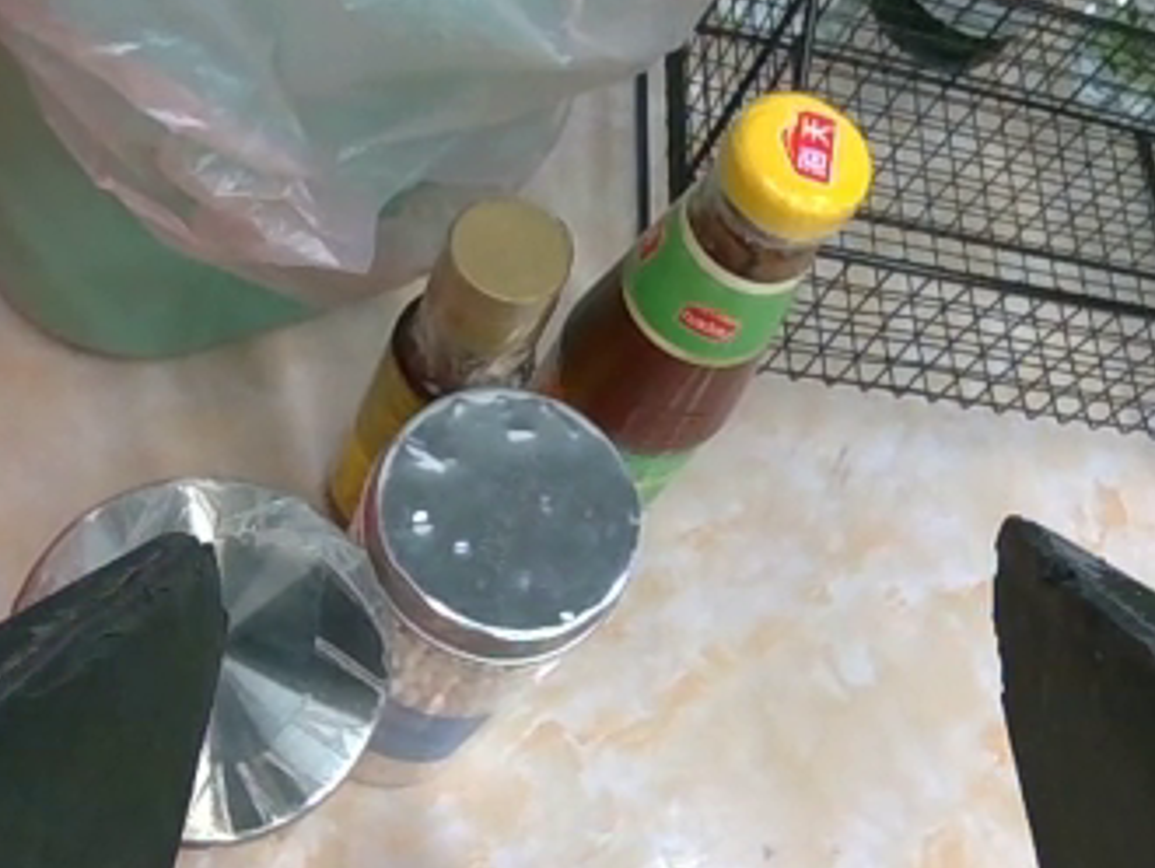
The camera defines the axes x right, y down, z forward. What's the position of the small bottle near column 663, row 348 relative to it in centimeters? [1.8, -1.0, 33.9]
Locate the silver-lidded jar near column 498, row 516 in 3D relative to the camera. Output x, y, z in centimeters, where the axes are x right, y down, z forward. [-1.9, 2.6, 28.2]
